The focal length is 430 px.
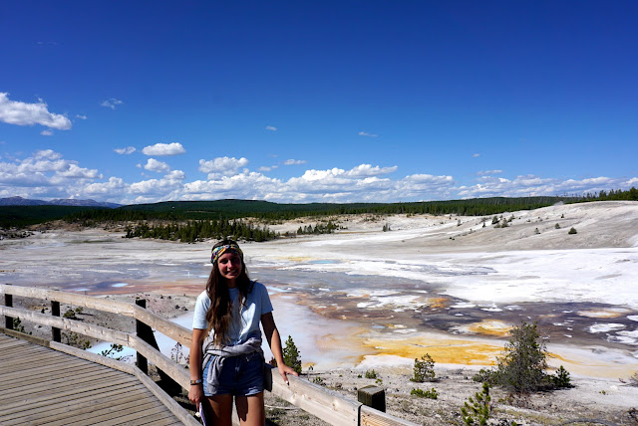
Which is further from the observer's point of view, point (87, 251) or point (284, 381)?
point (87, 251)

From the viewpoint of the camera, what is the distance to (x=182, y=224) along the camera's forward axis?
59.3m

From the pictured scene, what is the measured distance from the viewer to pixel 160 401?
461cm

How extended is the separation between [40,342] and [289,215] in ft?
215

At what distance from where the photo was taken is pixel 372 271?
2214 centimetres

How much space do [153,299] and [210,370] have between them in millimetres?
13063

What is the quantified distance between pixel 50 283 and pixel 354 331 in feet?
47.6

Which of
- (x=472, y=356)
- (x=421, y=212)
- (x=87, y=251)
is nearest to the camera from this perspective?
(x=472, y=356)

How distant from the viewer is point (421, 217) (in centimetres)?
6106

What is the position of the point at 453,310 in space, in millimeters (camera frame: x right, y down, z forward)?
(4276, 3100, 13578)

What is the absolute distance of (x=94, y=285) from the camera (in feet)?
61.2

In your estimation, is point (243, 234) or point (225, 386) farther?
point (243, 234)

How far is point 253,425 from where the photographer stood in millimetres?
3186

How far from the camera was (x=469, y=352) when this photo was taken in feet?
31.3

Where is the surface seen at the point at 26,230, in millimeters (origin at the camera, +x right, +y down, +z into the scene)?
(-37005, 2206, 53844)

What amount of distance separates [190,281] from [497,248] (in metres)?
19.5

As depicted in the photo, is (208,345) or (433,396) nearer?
(208,345)

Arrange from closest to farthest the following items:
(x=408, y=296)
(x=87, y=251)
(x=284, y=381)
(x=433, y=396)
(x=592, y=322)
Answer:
1. (x=284, y=381)
2. (x=433, y=396)
3. (x=592, y=322)
4. (x=408, y=296)
5. (x=87, y=251)

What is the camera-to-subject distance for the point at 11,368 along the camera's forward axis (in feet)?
18.6

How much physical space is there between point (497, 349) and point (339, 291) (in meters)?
8.36

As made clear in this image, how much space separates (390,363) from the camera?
351 inches

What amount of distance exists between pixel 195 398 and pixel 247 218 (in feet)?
235

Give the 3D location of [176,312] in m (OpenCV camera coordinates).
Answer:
(-4.51, 3.15, 13.51)
